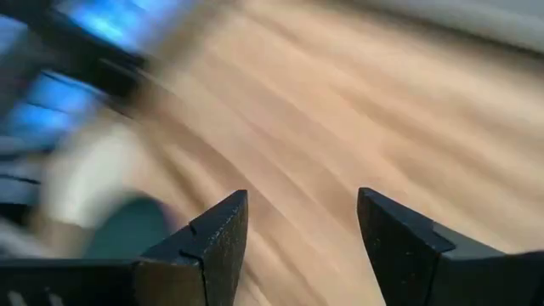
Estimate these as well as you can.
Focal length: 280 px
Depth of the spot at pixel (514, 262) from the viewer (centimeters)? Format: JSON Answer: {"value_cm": 4.4}
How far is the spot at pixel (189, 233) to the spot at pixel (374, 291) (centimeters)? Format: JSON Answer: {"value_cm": 29.6}
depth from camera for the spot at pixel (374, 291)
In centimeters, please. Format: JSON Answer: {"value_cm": 30.0}
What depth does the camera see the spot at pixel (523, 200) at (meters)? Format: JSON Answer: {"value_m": 0.274}
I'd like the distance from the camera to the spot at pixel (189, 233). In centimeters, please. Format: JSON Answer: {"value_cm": 6.9}
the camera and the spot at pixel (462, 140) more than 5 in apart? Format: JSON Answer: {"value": true}
